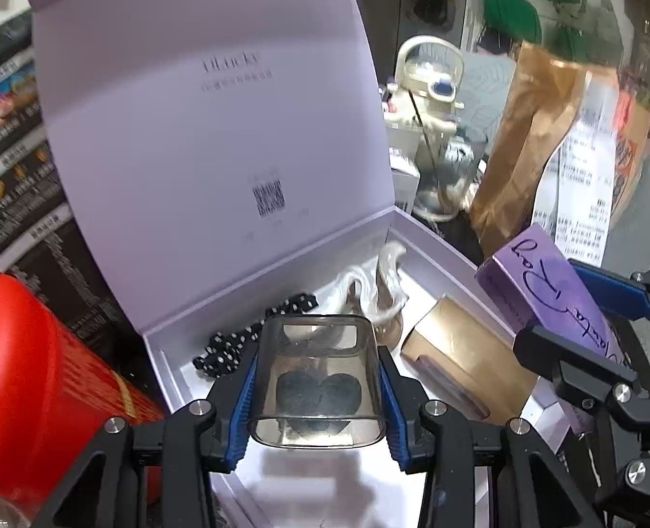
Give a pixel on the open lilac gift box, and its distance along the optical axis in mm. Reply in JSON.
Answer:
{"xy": [268, 493], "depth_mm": 142}

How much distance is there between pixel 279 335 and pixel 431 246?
174 mm

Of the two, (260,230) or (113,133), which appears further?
(260,230)

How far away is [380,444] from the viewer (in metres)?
0.17

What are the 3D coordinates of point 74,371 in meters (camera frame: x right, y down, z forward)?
(-0.104, 0.043, 0.083)

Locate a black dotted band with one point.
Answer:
[247, 336]

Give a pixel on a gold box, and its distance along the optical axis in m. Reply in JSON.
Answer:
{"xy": [465, 359], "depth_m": 0.172}

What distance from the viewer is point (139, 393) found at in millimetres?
148

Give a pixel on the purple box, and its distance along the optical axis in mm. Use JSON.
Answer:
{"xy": [551, 287], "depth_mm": 95}

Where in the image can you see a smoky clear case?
(317,373)

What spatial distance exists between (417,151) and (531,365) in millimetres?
255

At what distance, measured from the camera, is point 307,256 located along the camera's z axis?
212 mm

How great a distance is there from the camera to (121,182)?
4.88 inches

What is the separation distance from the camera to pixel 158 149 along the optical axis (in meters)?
0.13

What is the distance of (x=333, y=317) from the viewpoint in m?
0.11

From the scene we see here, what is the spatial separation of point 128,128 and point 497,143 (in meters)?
0.31

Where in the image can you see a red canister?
(5, 383)

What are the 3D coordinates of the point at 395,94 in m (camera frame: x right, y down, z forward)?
(0.099, -0.234, 0.349)

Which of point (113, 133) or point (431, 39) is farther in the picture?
point (431, 39)

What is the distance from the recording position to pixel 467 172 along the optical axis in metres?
0.30

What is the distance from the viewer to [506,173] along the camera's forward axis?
24.0 centimetres

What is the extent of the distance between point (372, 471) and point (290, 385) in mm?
127
